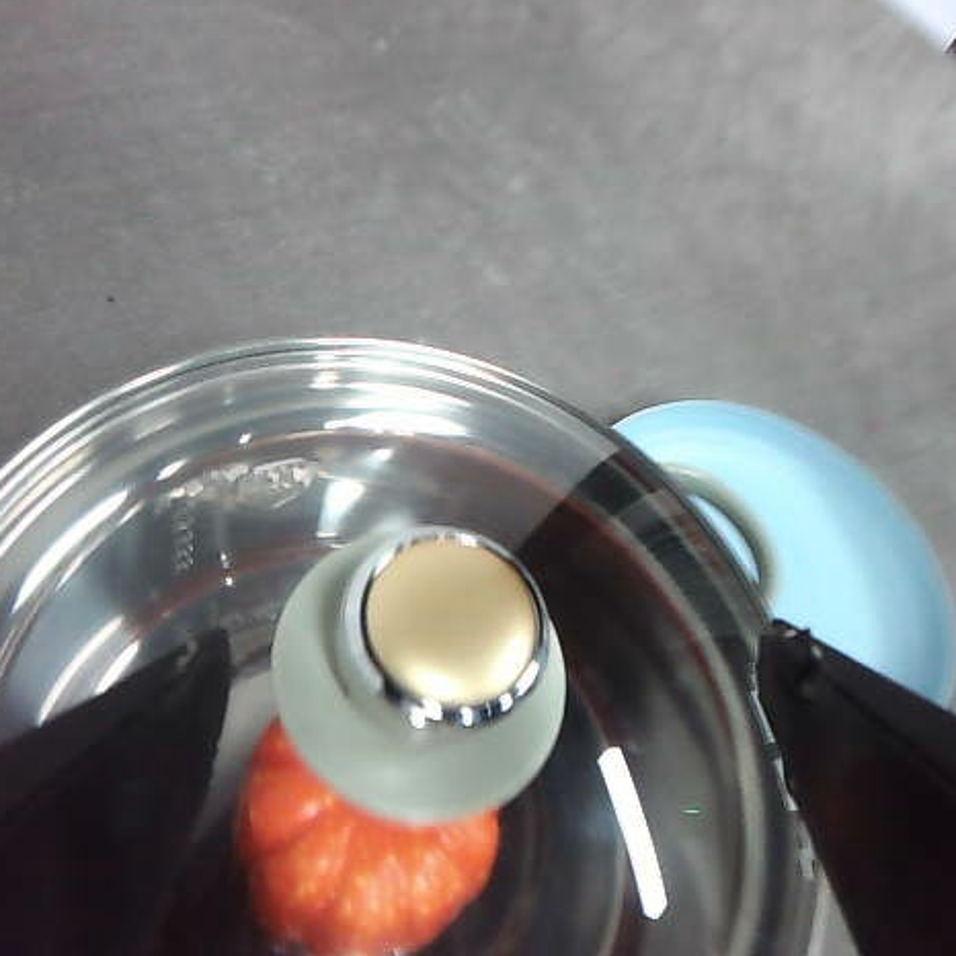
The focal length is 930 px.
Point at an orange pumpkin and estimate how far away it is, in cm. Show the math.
Position in the image: (347, 885)
Edges: (241, 817), (462, 907)
Span in the image = sqrt((462 - 241)**2 + (907 - 817)**2) = 239 px
True span ~ 6.8 cm
Depth = focal length * true span / span in the image = 930 * 6.8 / 239 = 26.5 cm
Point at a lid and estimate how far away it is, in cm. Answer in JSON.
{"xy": [526, 624], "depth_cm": 20.7}
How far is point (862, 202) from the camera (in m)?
0.711
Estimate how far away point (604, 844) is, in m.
0.326
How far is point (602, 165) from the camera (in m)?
0.652
